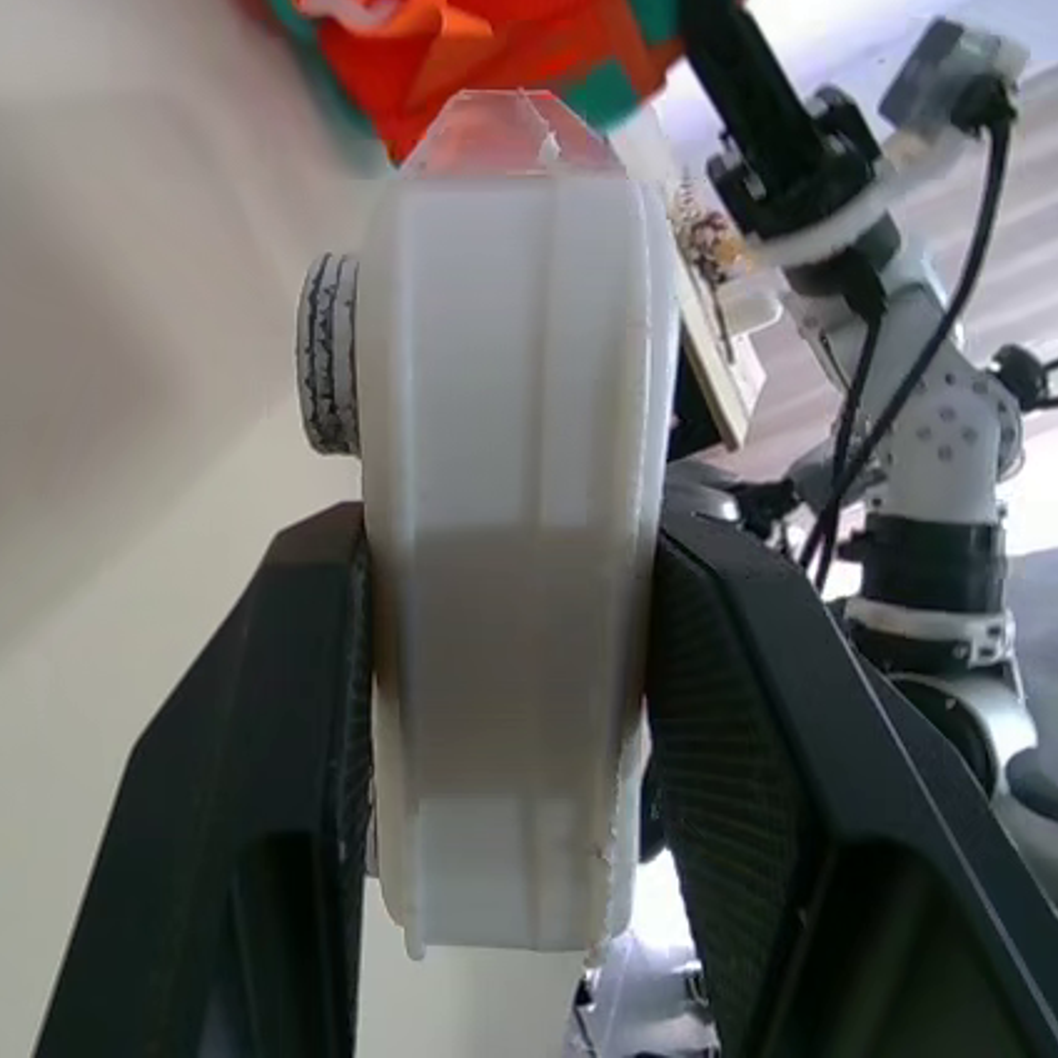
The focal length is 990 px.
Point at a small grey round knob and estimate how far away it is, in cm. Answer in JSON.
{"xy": [323, 348], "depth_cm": 9.9}
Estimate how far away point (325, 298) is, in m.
0.100
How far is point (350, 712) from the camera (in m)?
0.068
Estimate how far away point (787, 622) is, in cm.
7.2
